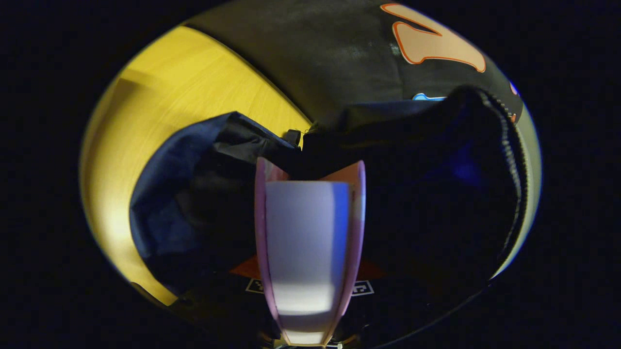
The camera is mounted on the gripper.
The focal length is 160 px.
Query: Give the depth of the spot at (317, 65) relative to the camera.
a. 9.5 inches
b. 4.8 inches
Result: a. 9.5 inches
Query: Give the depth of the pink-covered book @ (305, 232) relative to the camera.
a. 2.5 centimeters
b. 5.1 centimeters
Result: b. 5.1 centimeters
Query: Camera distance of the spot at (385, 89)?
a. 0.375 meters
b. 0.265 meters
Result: b. 0.265 meters
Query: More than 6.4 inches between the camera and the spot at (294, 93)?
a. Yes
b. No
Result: a. Yes
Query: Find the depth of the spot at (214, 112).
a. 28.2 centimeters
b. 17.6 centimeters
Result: b. 17.6 centimeters
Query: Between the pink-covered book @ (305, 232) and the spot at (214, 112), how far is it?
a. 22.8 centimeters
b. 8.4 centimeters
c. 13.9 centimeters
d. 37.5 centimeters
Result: a. 22.8 centimeters
